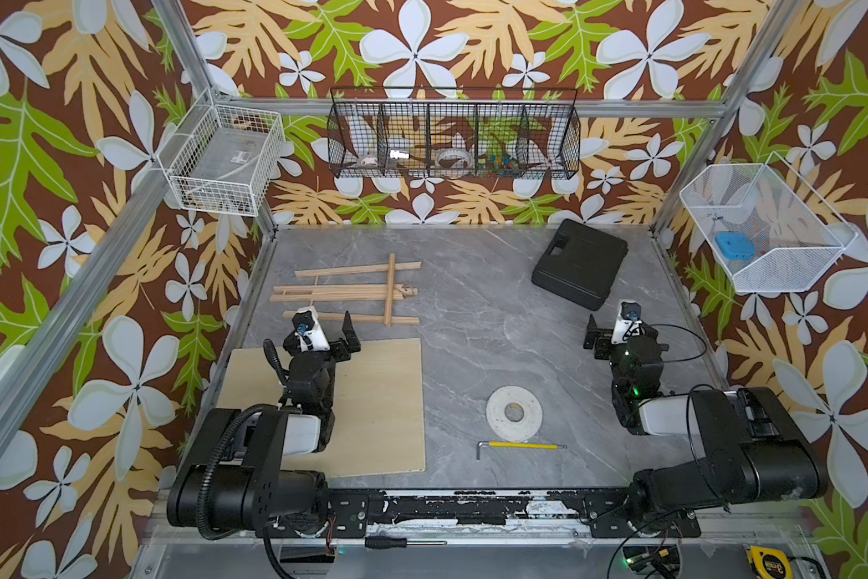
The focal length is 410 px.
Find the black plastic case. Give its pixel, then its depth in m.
(579, 255), 1.096 m
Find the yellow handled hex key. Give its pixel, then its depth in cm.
(488, 443), 83.7 cm
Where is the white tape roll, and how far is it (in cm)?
(507, 430), 85.4 cm
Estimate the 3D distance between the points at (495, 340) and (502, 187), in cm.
44.2
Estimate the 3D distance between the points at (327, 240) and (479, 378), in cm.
61.4
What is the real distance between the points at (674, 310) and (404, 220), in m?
0.80
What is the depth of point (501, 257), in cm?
115.7
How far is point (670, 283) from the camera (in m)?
1.14
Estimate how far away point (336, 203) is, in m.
1.21
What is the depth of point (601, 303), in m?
1.02
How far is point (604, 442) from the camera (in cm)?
84.7
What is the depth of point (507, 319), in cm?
103.1
